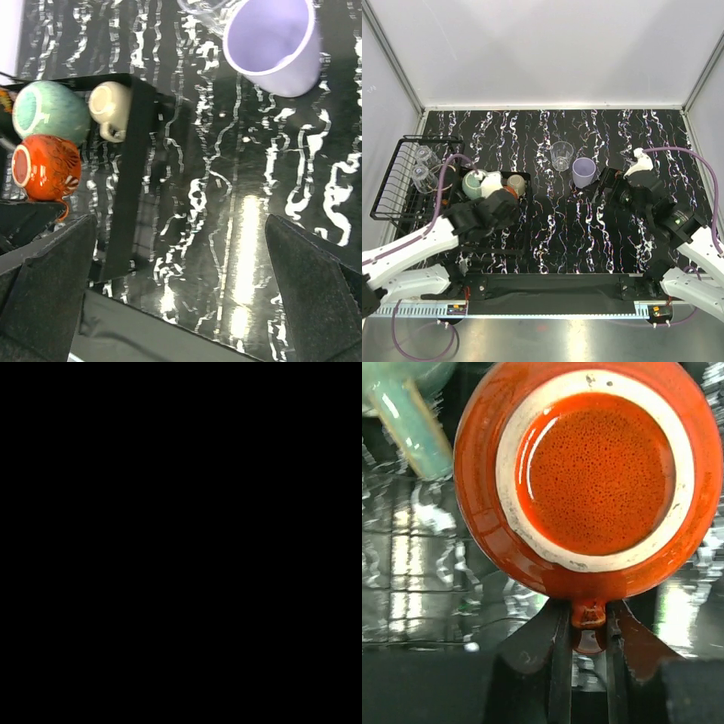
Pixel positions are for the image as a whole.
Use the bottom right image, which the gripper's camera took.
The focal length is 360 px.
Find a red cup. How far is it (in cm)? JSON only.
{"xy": [590, 468], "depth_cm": 8.8}
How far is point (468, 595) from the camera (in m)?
0.257
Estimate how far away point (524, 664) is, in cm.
7.1
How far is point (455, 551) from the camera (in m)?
0.251
